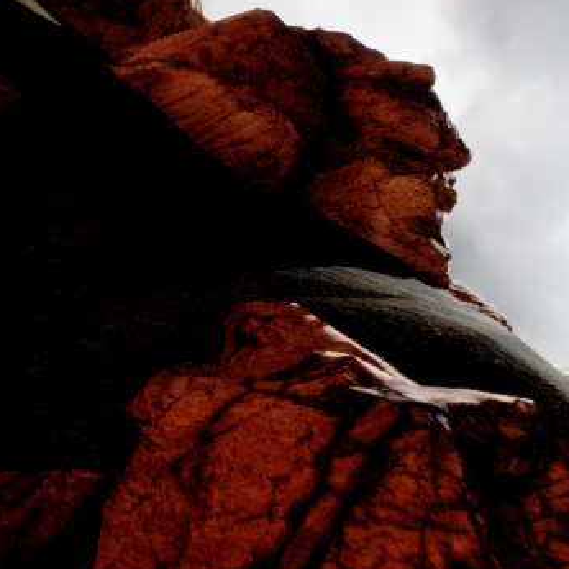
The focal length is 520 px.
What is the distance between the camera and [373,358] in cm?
590

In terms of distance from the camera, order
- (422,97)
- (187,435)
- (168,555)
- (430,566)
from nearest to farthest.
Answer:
1. (430,566)
2. (168,555)
3. (187,435)
4. (422,97)

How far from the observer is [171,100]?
16135 mm

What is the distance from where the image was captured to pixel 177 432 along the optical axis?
15.4ft

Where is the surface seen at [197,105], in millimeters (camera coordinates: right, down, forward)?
(-2778, -5620, 16029)

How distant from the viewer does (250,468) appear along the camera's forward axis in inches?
168

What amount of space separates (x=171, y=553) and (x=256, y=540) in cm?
70

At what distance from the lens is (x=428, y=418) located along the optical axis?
13.8 feet

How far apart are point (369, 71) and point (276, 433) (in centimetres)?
1661

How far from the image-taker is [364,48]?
2012 centimetres

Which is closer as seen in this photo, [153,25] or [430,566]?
[430,566]

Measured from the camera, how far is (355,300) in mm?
8443

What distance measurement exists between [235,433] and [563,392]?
5.10 meters

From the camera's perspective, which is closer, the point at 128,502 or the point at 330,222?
the point at 128,502

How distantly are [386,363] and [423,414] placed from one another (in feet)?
6.66

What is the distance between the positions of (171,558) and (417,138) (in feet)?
51.9

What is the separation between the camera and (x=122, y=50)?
29213mm

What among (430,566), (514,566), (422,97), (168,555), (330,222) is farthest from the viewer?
(422,97)

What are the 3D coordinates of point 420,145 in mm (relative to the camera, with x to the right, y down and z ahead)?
(4259, -4528, 17282)

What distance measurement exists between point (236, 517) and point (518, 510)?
2087 millimetres

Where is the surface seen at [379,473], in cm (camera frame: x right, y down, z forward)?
(66, 136, 394)

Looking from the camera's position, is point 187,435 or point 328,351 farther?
point 328,351

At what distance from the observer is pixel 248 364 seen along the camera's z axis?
573cm
